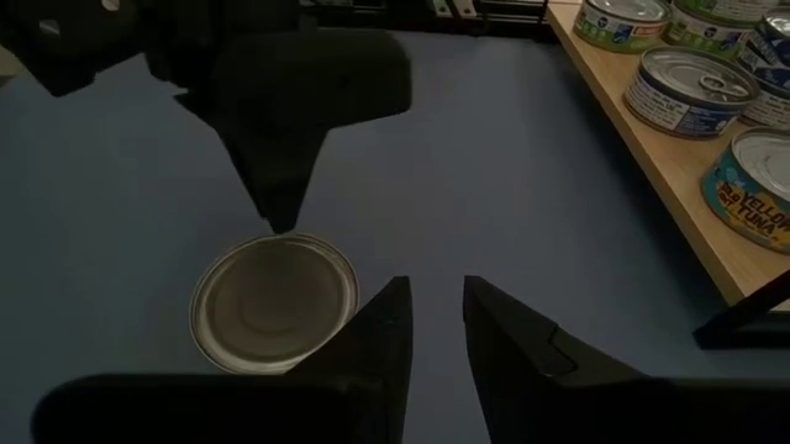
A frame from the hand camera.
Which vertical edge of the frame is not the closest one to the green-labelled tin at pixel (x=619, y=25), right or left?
left
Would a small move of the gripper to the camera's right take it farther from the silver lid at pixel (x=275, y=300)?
yes
